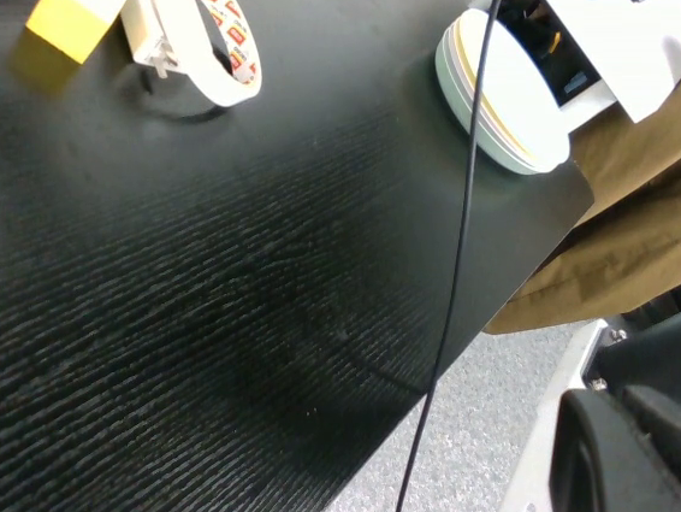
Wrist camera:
Query: What's the length of the vector from the surface at column 203, row 103 to the surface at column 653, row 469? Roughly is fine.
Result: 0.41 m.
Query: how far away is the surface at column 61, row 200 from the camera in this shot
Roughly is fine.
Result: 0.35 m.
Query: Depth estimate for the surface at column 123, row 149, please. Roughly is fine.
Result: 0.39 m.
Query: Roughly how much farther back than the surface at column 653, row 469 is the surface at column 0, row 469? Roughly is fine.
Result: 0.18 m.
Query: What depth does the camera see the surface at column 203, row 103 at? Roughly is fine.
Result: 0.46 m.
Query: Which one is deeper in the image, the surface at column 651, row 443 or the surface at column 194, row 405?
Result: The surface at column 194, row 405.
Query: Quick check: how far is the surface at column 0, row 469 from the surface at column 194, row 405? Roughly is fine.
Result: 0.09 m.
Query: Estimate, in the real 3D scene, the distance from the surface at column 123, row 149 to the surface at column 651, row 443. Roughly is fine.
Result: 0.34 m.
